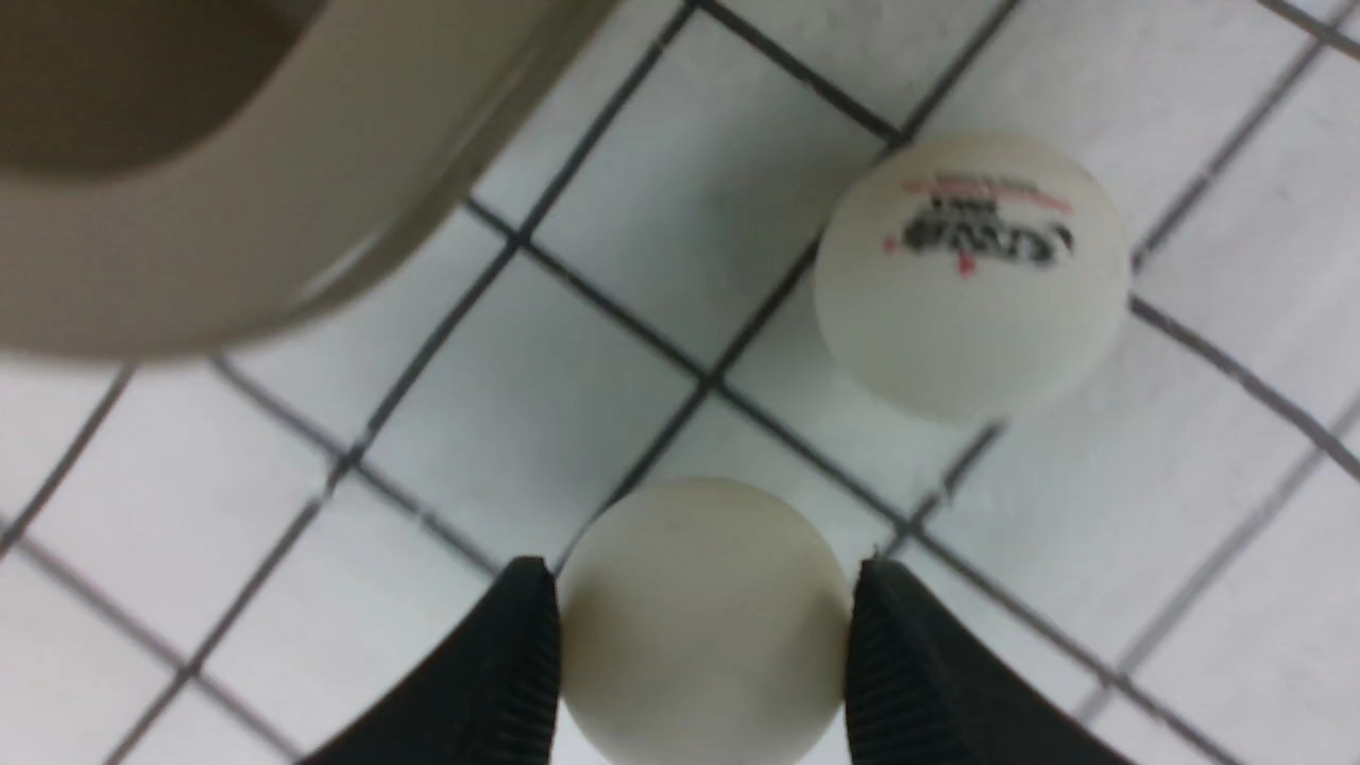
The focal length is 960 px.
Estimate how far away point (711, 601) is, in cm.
11.0
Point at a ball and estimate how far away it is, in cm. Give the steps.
Pixel: (970, 277)
Edges: (816, 307), (1128, 249)
Size in the image = sqrt((1128 - 816)**2 + (307 - 249)**2) = 317 px
Real size ~ 3.9 cm
Depth = focal length * real size / size in the image = 960 * 3.9 / 317 = 11.8 cm
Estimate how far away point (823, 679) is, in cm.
11.1
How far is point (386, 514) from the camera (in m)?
0.162
